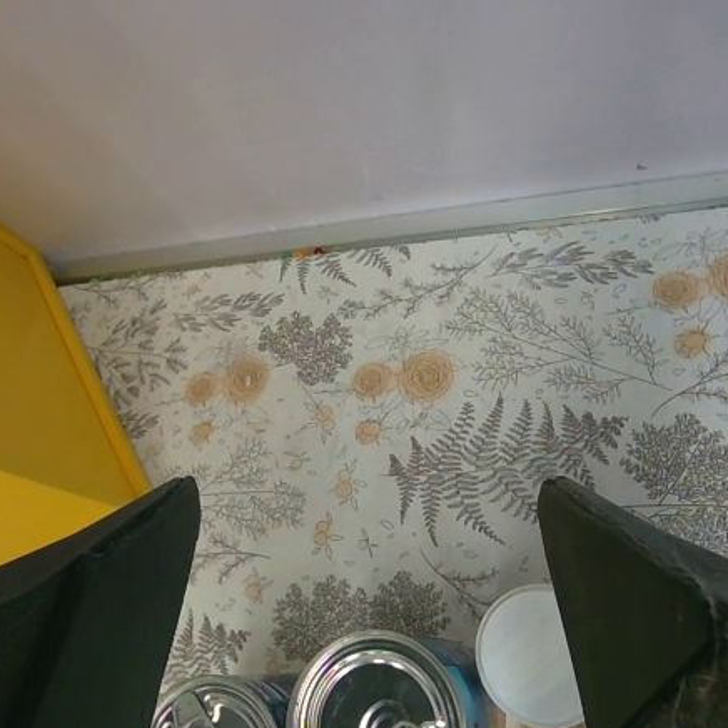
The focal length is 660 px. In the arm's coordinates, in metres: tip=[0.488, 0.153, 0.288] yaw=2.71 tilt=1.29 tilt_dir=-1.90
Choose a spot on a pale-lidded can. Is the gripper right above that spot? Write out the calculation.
Pale-lidded can: pixel (391, 722)
Spot straight below the gripper: (508, 594)
Offset right in the picture: about -0.052 m
Offset up in the picture: about -0.058 m
Picture right, in the arm's axes = (cos(yaw), sin(yaw)) = (cos(2.71), sin(2.71)) = (-0.908, 0.418)
Picture up, in the arm's axes = (-sin(yaw), cos(yaw)) = (-0.418, -0.908)
Move = offset right * picture right + offset up * picture up = -0.052 * (-0.908, 0.418) + (-0.058) * (-0.418, -0.908) = (0.071, 0.031) m
New position = tip + move = (0.488, 0.153) + (0.071, 0.031) = (0.559, 0.184) m
Distance to move = sqrt(0.071^2 + 0.031^2) = 0.077 m
Lined up (within 0.02 m)? 0.077 >= 0.02, so no
